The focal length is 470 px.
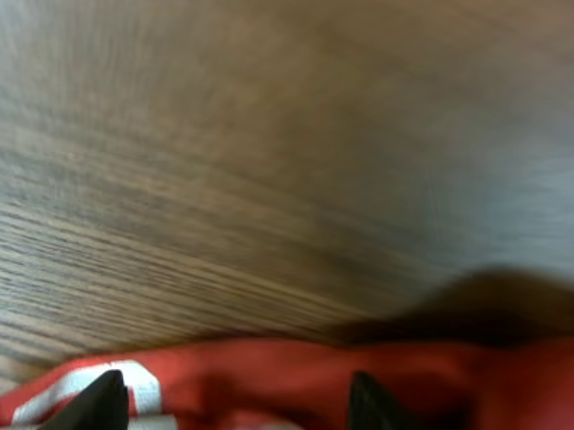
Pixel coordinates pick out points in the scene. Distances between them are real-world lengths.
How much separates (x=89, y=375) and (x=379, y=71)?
0.12 meters

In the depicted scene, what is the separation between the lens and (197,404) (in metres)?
0.14

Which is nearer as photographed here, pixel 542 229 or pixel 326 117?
pixel 326 117

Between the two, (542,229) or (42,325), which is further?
(542,229)

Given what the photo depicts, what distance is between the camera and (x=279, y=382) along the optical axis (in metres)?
0.14

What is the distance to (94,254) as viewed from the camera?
13.3cm

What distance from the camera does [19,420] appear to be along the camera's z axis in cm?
13.6

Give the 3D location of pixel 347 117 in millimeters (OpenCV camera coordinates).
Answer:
(17, -27, 135)

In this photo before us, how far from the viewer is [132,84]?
4.81 inches

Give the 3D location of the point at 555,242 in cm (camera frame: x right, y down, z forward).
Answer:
(8.6, 0.9, 16.0)

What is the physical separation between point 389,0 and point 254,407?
4.88 inches

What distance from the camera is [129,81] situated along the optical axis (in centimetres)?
12.2

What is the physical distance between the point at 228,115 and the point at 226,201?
25 mm

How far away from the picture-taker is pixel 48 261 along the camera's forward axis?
13.1 centimetres

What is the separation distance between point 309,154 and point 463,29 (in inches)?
2.10

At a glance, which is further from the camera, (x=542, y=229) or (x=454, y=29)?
(x=542, y=229)

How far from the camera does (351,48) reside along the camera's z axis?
13.0cm

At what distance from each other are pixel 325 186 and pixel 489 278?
65mm

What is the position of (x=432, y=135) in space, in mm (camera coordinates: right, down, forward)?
(42, -23, 142)

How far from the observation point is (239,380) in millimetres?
144
